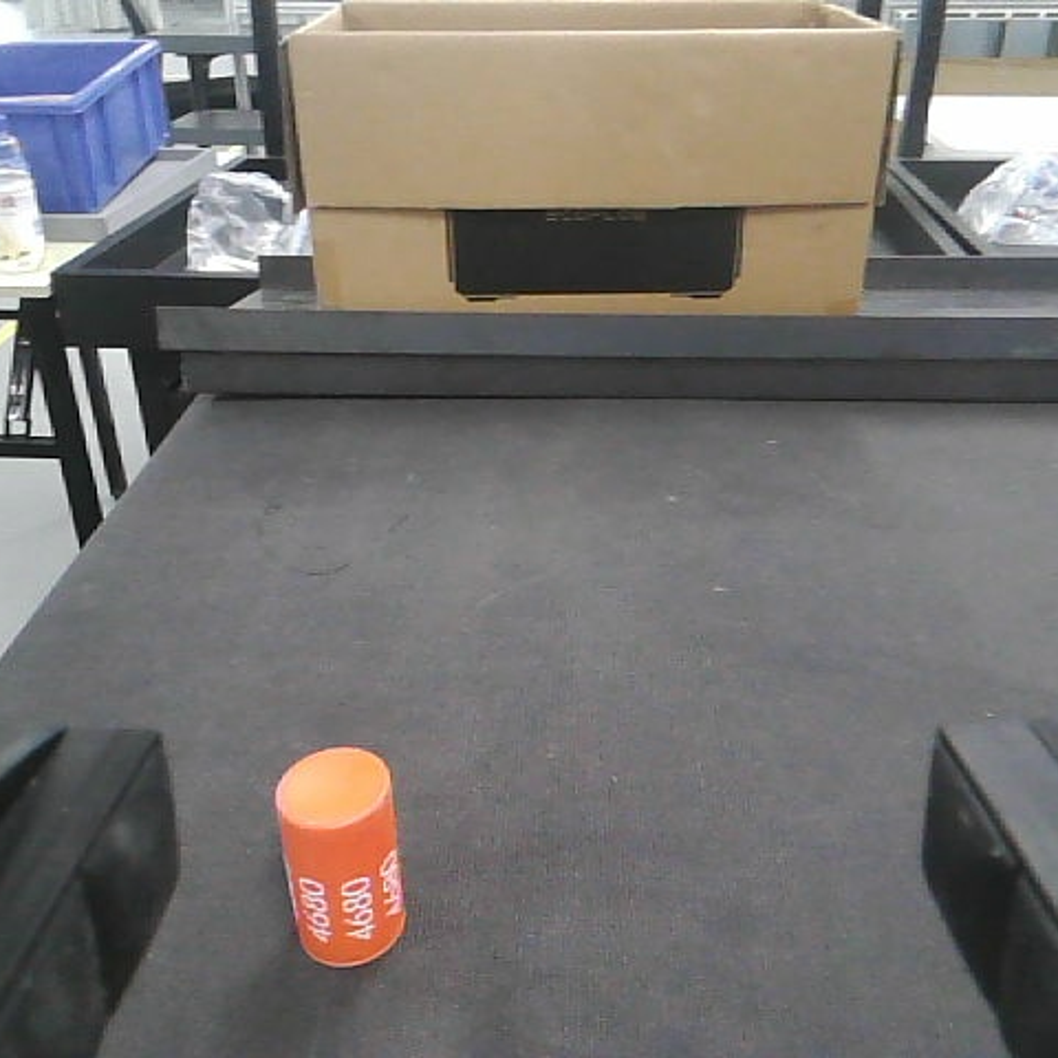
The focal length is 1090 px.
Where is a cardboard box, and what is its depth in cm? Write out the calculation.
Location: (589, 153)
Edge pixels: (298, 157), (887, 157)
Size in the image = 887 − 298 = 589 px
True size ≈ 46.4 cm
Distance = focal length × true size ÷ size in the image = 1090 × 46.4 ÷ 589 = 85.9 cm
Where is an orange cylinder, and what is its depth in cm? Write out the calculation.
Location: (338, 854)
Edge pixels: (328, 750), (355, 967)
Size in the image = √((355 − 328)² + (967 − 750)²) = 219 px
True size ≈ 8.9 cm
Distance = focal length × true size ÷ size in the image = 1090 × 8.9 ÷ 219 = 44.3 cm
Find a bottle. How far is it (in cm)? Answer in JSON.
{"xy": [3, 190], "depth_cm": 134.0}
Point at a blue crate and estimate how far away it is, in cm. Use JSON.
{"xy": [12, 113], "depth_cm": 144.7}
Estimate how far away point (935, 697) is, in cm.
60.0
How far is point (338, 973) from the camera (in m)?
0.449
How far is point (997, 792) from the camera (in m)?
0.094
